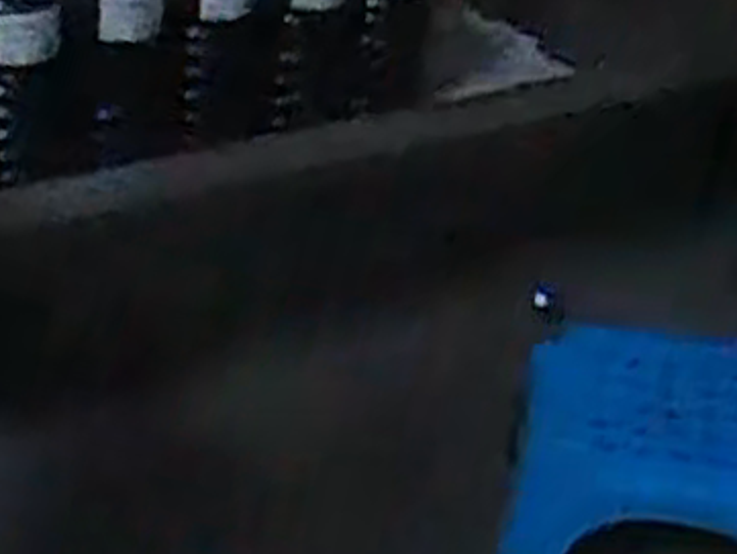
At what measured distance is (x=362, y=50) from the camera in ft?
4.054

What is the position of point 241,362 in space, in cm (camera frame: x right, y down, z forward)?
(-12.5, 8.4, 152.8)

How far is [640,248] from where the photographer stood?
63.62 inches

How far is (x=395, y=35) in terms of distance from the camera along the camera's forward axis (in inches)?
49.07

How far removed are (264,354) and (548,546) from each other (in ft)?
1.348

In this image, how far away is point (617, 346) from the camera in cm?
136.5

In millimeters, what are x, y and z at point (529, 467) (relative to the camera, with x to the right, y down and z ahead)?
(126, 148, 1230)

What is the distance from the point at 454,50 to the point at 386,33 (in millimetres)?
78

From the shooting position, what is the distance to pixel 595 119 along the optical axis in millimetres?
1414

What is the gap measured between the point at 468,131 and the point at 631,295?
0.397 m

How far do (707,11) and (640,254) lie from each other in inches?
12.18

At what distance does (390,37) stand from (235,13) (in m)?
0.142

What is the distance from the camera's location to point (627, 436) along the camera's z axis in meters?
1.256

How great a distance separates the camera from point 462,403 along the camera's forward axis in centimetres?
151.4

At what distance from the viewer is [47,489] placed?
1.364 metres

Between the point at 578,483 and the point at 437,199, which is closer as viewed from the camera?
the point at 578,483

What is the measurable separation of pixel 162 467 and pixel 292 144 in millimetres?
341

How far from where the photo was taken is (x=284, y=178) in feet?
4.269

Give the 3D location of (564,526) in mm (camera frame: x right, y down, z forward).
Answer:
(152, 194, 1225)
